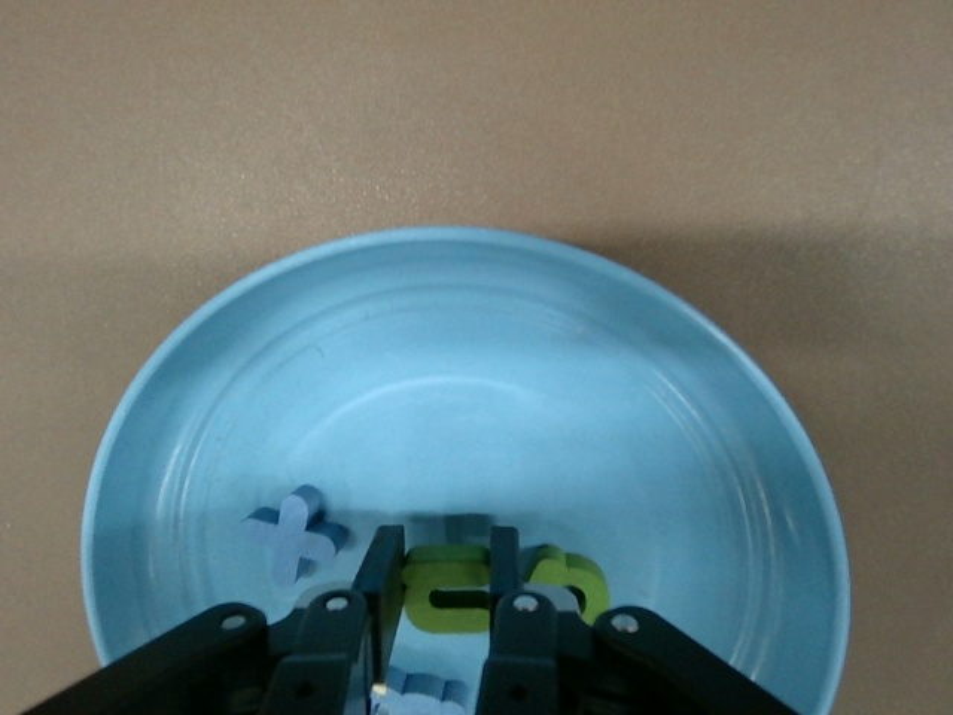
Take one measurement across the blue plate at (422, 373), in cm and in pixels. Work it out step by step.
True size ≈ 17.7 cm
Opposite edges: (108, 431), (826, 483)
Apparent size = √((826 - 108)² + (483 - 431)²) = 720 px
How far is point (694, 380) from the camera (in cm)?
14.3
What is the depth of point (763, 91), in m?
0.14
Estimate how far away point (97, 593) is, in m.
0.16
